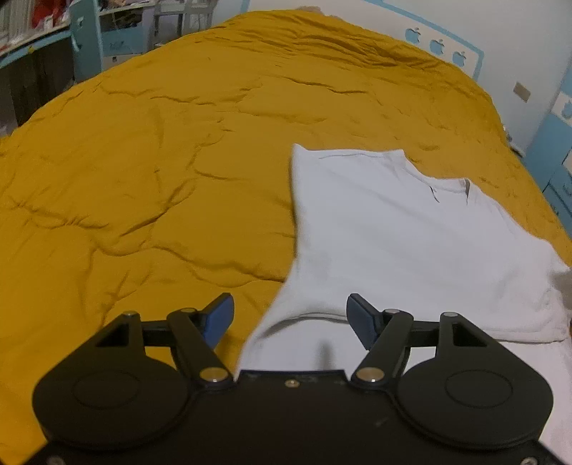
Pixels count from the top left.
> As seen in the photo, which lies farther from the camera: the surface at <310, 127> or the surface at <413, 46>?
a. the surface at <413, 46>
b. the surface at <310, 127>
a
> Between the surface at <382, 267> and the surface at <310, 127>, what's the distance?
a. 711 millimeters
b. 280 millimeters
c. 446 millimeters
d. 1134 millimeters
b
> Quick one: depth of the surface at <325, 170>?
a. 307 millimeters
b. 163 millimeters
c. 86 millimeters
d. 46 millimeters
a
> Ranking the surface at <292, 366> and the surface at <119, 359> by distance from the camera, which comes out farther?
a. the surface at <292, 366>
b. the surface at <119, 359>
a
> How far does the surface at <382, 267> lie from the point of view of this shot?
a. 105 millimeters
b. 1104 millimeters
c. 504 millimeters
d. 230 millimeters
d
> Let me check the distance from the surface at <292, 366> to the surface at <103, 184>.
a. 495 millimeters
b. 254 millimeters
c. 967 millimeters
b
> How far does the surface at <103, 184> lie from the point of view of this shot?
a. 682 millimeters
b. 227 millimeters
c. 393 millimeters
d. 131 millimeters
b
